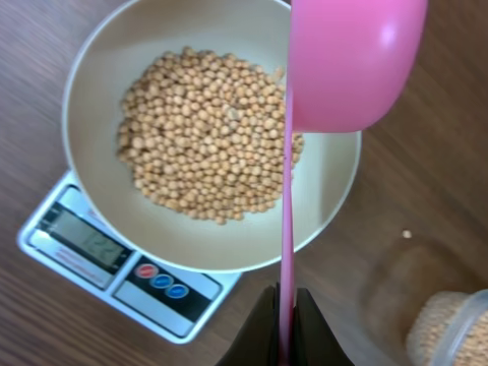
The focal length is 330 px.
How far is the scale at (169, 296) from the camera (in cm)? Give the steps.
True span ≈ 15.4 cm
Edges: (38, 207), (213, 312)
Span in pixels = √((213 − 38)² + (312 − 207)²) = 204 px
Distance = focal length × true span / span in pixels = 330 × 15.4 / 204 = 24.9 cm
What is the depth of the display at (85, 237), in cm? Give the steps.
True span ≈ 5.1 cm
Edges: (56, 219), (116, 258)
Span in pixels = √((116 − 56)² + (258 − 219)²) = 72 px
Distance = focal length × true span / span in pixels = 330 × 5.1 / 72 = 23.4 cm
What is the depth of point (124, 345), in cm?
26.8
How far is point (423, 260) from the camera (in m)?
0.337
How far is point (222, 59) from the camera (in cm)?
24.0
